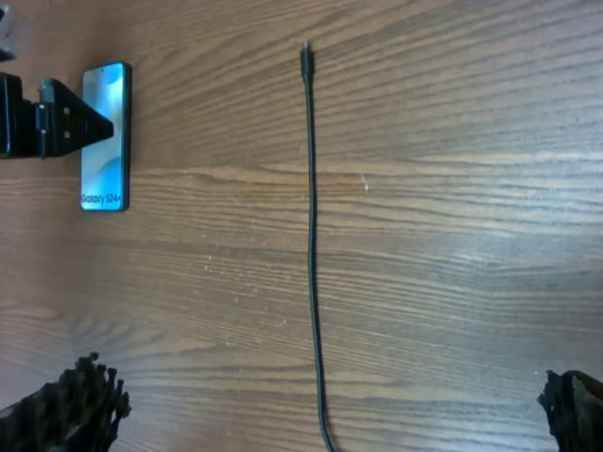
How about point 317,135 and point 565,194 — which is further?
point 317,135

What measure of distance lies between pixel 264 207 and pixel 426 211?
144mm

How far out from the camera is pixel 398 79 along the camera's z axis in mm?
322

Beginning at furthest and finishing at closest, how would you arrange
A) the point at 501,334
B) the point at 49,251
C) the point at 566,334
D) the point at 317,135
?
1. the point at 49,251
2. the point at 317,135
3. the point at 501,334
4. the point at 566,334

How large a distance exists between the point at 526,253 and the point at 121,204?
1.294 feet

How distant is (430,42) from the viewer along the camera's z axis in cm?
30.8

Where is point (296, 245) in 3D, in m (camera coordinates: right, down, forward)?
(-0.004, 0.016, 0.370)

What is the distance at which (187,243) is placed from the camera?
1.442 feet

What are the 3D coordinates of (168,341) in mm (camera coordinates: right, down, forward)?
(-132, 115, 455)

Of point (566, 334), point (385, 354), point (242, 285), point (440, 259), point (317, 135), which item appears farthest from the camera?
point (242, 285)

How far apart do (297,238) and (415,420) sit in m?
0.166

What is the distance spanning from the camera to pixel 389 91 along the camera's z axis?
0.325 meters

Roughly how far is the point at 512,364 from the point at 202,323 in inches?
10.91

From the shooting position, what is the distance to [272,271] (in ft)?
1.258

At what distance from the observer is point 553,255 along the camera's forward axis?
264 mm

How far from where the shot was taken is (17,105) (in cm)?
38.8

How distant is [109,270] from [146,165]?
0.127 meters

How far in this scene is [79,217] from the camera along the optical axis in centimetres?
53.5

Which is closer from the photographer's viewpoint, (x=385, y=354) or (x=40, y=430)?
(x=40, y=430)

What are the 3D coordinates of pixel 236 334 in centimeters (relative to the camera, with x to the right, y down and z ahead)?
(-5.8, 9.8, 40.6)

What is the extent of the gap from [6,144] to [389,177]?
0.318 metres

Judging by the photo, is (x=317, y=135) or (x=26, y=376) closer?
(x=317, y=135)

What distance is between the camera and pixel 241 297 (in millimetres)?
403
